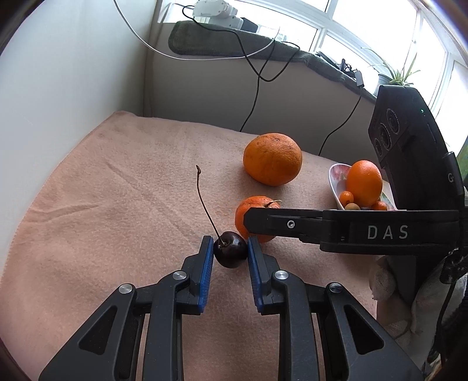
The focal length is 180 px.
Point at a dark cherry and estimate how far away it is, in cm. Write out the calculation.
Pixel: (230, 249)
Opposite edges: (218, 262), (242, 237)
Apparent size = √((242 − 218)² + (262 − 237)²) = 35 px
Actual size ≈ 2.3 cm
Depth = focal length × actual size ÷ apparent size = 180 × 2.3 ÷ 35 = 11.8 cm
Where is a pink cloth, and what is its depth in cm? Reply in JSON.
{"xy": [117, 214], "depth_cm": 14.3}
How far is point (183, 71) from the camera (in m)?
0.328
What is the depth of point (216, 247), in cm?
11.7
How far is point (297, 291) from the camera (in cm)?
6.6
